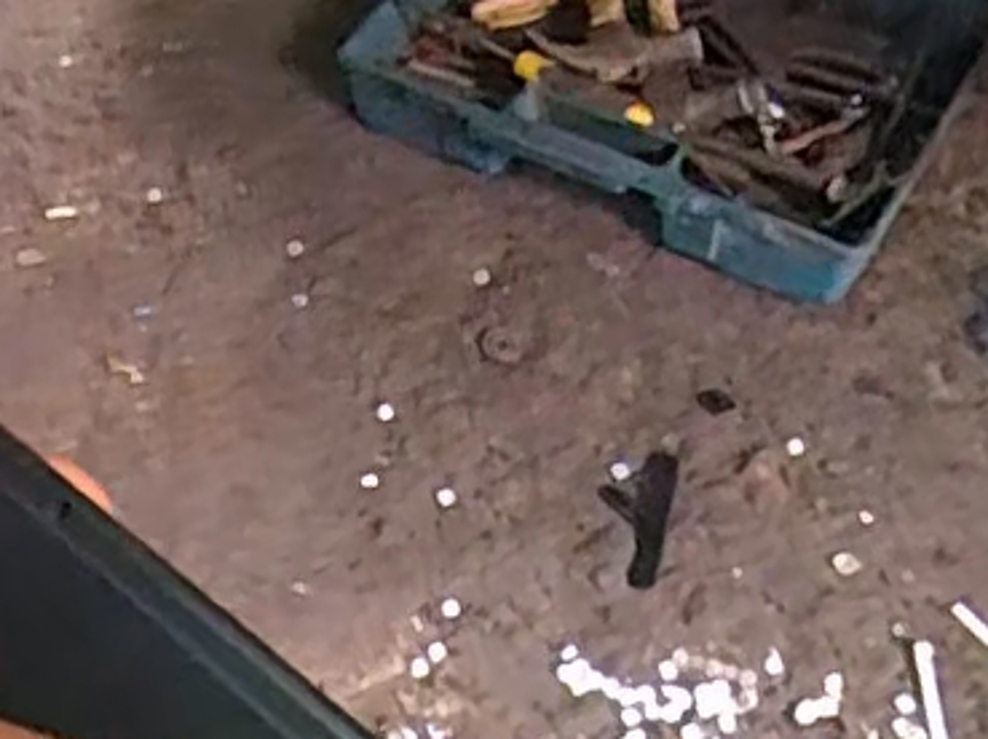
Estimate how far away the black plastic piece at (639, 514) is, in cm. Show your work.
Edges: (663, 449), (634, 590)
True span: about 9.1 cm
Apparent span = sqrt((663 - 634)^2 + (590 - 449)^2) = 144 px
Focal length: about 1530 px
Depth = focal length * true span / apparent span = 1530 * 9.1 / 144 = 96.7 cm
